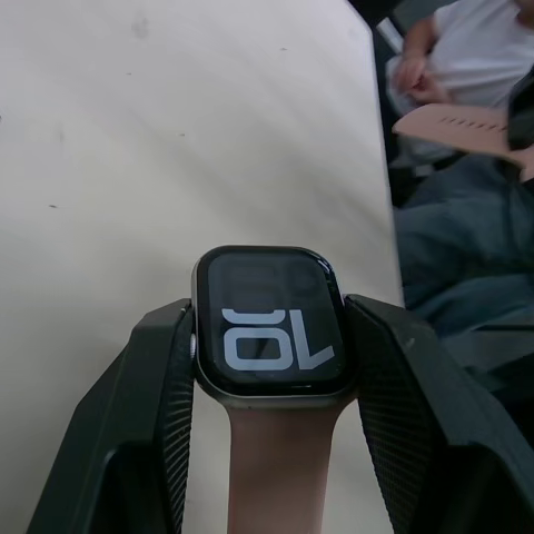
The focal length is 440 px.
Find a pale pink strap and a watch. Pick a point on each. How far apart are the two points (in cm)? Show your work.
Pale pink strap: pixel (278, 445), depth ≈ 9.0 cm
Watch: pixel (276, 358), depth ≈ 9.0 cm
Offset across the image ≈ 1.8 cm
Depth offset = 9.0 - 9.0 = 0.0 cm
Distance = sqrt(offset across the image^2 + depth offset^2) = sqrt(1.8^2 + 0.0^2) = 1.8 cm
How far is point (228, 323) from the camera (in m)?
0.096
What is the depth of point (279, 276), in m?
0.105
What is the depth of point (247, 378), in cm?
8.7
